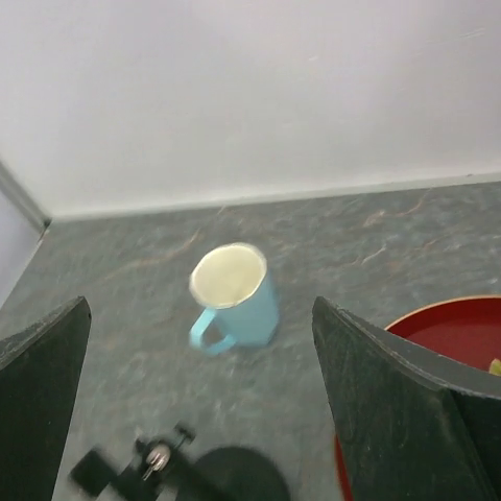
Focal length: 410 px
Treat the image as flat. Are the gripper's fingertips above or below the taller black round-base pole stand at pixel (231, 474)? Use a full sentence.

In the image, the gripper's fingertips are above the taller black round-base pole stand at pixel (231, 474).

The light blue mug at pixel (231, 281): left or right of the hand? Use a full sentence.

The light blue mug at pixel (231, 281) is positioned to the gripper's right.

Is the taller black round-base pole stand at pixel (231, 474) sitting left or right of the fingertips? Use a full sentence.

With the gripper as reference, the taller black round-base pole stand at pixel (231, 474) sits to the right.

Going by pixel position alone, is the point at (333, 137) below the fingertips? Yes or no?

No.

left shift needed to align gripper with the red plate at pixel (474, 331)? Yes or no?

no

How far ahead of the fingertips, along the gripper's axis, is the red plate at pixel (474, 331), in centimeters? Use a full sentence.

The approach depth from the fingertips to the red plate at pixel (474, 331) is about 12.2 cm.

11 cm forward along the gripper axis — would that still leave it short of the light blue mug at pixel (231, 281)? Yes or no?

yes

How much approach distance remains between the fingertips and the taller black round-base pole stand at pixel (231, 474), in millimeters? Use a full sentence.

The forward distance from the fingertips along the approach axis to the taller black round-base pole stand at pixel (231, 474) is 8 mm.

